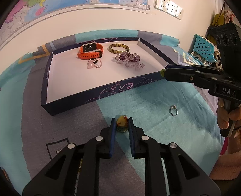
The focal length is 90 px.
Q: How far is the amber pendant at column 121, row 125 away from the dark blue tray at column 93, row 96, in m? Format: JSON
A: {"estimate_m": 0.059}
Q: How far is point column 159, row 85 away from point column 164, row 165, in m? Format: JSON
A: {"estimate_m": 0.156}
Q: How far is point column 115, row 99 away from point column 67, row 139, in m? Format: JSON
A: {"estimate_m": 0.099}
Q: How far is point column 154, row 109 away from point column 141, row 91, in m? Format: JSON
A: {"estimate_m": 0.042}
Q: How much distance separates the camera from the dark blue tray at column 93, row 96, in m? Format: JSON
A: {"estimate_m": 0.134}
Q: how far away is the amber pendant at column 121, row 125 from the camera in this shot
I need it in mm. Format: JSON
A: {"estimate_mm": 118}
